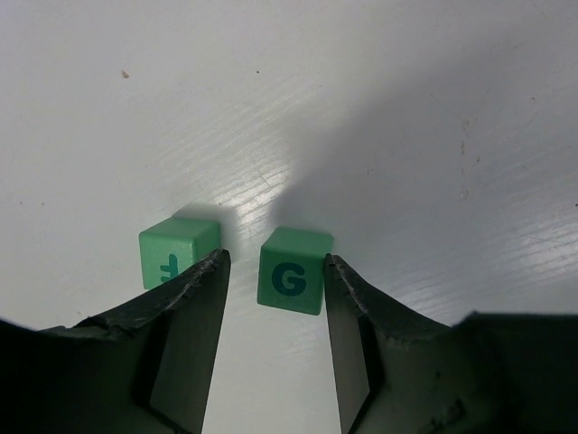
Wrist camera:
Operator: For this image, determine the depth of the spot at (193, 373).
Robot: 101 millimeters
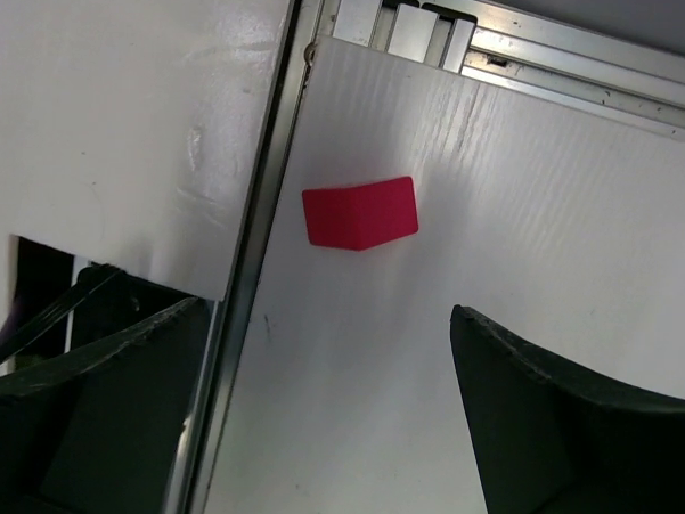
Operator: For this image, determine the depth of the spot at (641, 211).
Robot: 220 millimeters
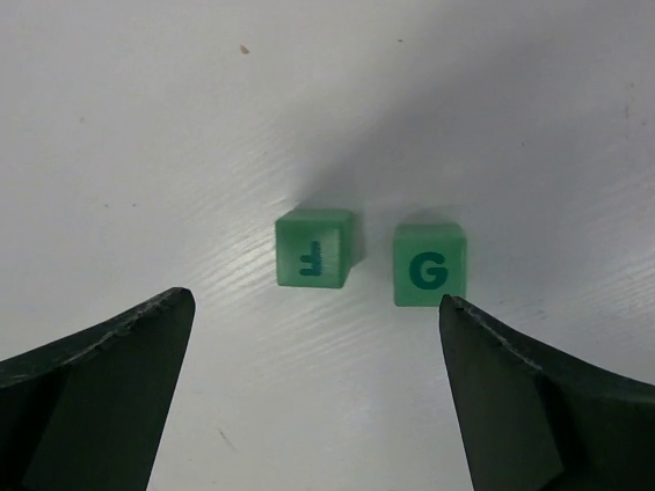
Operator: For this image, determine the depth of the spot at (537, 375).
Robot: 80 millimeters
